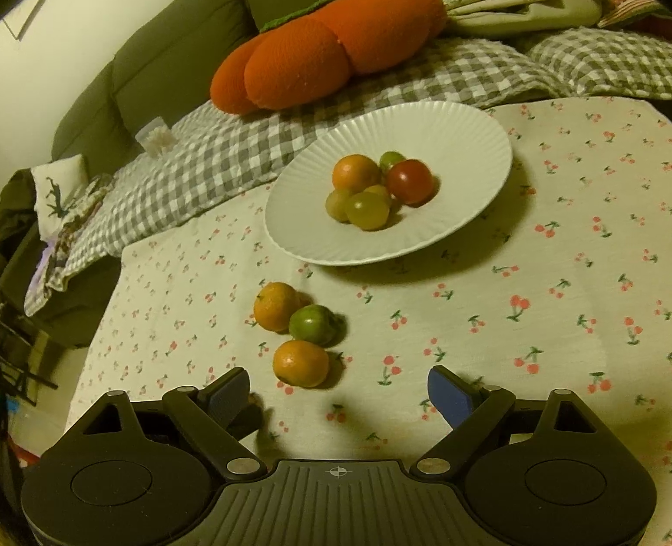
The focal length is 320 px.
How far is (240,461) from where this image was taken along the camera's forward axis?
0.057 metres

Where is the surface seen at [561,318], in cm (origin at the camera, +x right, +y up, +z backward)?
(12.8, -2.4, -15.1)

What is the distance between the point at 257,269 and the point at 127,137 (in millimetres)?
1023

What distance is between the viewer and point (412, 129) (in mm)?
287

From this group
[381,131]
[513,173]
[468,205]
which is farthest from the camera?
[381,131]

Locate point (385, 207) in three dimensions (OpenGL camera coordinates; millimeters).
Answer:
(35, 47, -227)

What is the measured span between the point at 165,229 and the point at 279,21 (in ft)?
1.175

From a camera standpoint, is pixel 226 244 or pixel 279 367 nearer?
pixel 279 367

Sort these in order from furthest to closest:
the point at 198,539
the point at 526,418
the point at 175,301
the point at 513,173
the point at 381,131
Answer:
the point at 175,301 > the point at 381,131 > the point at 513,173 > the point at 526,418 > the point at 198,539

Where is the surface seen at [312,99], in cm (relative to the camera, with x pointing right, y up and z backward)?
(-2.8, 20.1, -33.8)

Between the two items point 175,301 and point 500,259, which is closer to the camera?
point 500,259

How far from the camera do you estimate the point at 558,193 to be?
201 mm

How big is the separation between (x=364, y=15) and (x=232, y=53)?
0.200m

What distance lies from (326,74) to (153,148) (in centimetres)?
45.4

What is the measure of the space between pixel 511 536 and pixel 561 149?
11.87 inches

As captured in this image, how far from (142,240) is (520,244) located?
0.517 metres

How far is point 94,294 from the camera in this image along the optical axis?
65.4 centimetres

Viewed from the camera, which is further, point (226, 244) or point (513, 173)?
point (226, 244)

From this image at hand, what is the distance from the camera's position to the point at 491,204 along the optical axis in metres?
0.222

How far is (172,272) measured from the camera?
377 millimetres

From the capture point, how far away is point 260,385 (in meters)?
0.215

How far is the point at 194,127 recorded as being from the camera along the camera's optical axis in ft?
2.023

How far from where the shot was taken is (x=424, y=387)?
166 mm
